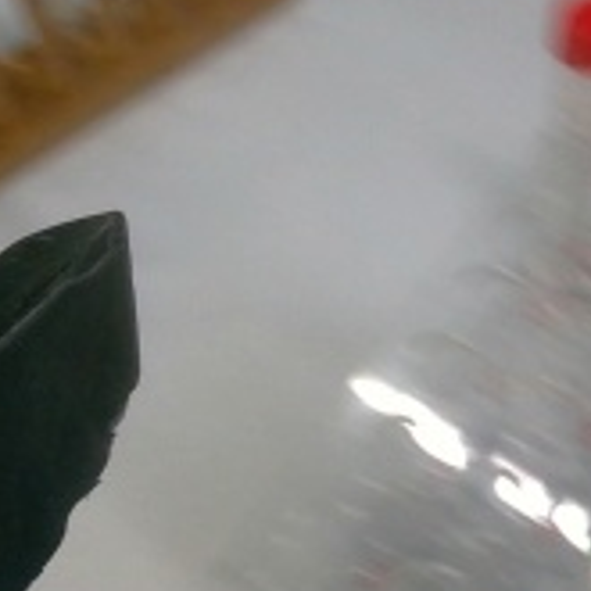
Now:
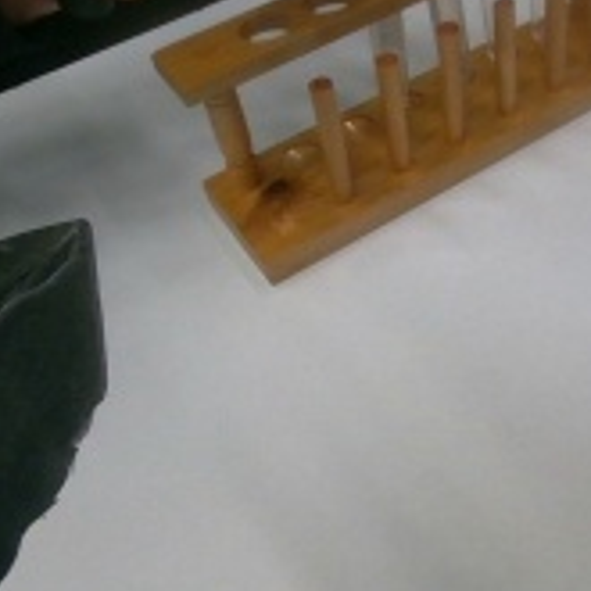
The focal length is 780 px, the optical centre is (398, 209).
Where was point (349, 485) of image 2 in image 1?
out of view
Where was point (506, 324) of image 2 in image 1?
hidden
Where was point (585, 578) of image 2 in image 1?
[166, 477]
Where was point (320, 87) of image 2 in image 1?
out of view
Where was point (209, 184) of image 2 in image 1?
out of view
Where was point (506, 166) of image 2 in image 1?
[124, 114]
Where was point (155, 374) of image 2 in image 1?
out of view
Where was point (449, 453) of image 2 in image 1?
hidden
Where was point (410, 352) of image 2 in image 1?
hidden
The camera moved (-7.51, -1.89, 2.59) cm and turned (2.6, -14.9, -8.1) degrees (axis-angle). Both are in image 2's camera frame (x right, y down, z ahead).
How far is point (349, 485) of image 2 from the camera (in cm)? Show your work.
In image 1: out of view, so can't triangulate
Estimated depth ≈ 25.7 cm
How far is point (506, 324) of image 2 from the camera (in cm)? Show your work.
In image 1: hidden, so can't triangulate
Estimated depth ≈ 29.8 cm
